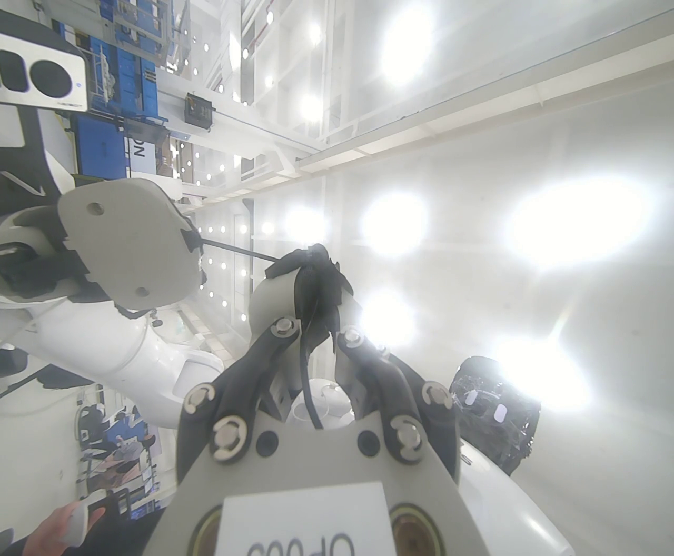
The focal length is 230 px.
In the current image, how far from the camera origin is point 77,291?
11.8cm

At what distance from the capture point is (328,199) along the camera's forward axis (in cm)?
527.3

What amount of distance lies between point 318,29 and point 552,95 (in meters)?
4.031

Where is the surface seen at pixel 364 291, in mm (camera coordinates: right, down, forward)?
(836, 316, 4894)

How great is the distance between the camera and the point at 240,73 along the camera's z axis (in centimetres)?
518.7

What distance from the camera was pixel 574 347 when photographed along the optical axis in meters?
3.180

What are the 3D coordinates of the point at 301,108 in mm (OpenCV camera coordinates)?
(-485, -3662, 5134)

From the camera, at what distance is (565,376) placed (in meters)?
3.242

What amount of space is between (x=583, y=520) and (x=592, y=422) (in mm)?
1291

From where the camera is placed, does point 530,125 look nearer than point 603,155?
No

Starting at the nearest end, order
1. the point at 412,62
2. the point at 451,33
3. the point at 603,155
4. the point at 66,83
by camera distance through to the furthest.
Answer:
1. the point at 66,83
2. the point at 603,155
3. the point at 451,33
4. the point at 412,62

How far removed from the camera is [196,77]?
193.77 inches

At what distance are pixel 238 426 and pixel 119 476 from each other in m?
6.291

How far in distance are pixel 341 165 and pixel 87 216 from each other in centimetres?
555.1

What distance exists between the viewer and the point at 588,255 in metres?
2.909

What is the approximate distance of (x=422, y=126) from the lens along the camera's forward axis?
3.789 meters

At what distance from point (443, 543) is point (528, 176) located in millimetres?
4299

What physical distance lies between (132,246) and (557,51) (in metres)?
4.643

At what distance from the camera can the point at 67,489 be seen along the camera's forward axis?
3385mm

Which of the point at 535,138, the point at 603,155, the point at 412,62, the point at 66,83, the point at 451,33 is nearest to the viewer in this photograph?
the point at 66,83

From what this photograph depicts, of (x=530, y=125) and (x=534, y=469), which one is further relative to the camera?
(x=534, y=469)

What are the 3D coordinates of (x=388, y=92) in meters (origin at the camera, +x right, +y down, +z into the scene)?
(1.119, -3.195, 4.094)

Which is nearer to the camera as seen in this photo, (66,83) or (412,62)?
(66,83)
